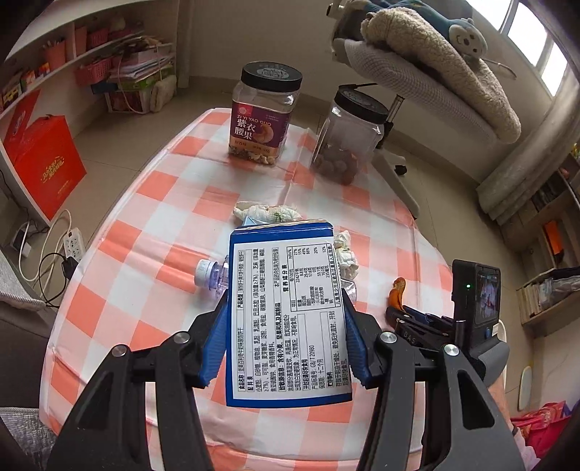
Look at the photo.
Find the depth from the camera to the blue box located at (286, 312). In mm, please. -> roughly 97 mm
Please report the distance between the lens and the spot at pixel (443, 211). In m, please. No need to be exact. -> roughly 0.91 m
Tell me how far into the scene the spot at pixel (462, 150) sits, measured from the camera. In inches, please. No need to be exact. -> roughly 39 in
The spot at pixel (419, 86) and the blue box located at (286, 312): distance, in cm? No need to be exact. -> roughly 46 cm
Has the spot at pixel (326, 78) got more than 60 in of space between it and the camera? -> nope
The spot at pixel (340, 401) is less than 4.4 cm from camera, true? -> nope
